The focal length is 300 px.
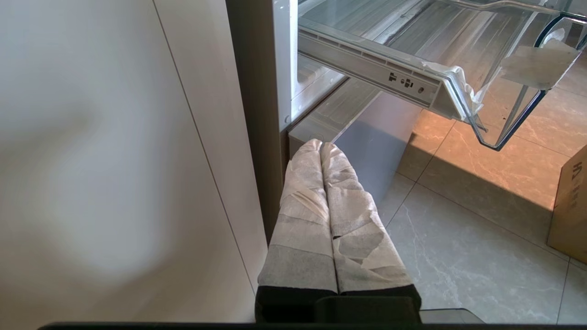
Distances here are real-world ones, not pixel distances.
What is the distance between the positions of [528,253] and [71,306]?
138.0 cm

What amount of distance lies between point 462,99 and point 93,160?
1.082 feet

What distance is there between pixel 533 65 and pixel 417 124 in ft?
4.38

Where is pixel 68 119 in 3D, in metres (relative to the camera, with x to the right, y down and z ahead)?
(-0.140, -0.030, 0.184)

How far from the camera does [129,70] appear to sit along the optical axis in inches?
7.90

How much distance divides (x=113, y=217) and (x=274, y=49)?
211 millimetres

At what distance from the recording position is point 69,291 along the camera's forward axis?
0.25m

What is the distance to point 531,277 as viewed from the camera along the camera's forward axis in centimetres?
105.5

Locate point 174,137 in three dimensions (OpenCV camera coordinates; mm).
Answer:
(-104, -26, 262)

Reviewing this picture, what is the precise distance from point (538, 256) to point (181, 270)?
129.1cm

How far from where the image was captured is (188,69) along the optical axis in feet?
0.79

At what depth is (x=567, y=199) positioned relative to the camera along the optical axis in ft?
3.76

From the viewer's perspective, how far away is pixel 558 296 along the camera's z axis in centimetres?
101.7

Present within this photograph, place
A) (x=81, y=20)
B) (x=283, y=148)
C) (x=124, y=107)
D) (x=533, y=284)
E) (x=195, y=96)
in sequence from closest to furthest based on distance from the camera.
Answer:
(x=81, y=20) < (x=124, y=107) < (x=195, y=96) < (x=283, y=148) < (x=533, y=284)

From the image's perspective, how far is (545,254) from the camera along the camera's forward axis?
3.624 feet

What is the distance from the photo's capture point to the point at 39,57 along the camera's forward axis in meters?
0.16

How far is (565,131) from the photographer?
4.808 ft

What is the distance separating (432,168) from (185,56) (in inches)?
51.78

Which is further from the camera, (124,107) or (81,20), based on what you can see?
(124,107)

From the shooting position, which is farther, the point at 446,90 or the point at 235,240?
the point at 235,240

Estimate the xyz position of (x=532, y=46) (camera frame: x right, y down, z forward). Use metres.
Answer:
(0.186, -0.094, 0.232)

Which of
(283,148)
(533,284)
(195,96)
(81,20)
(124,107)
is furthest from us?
(533,284)

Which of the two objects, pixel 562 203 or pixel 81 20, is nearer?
pixel 81 20
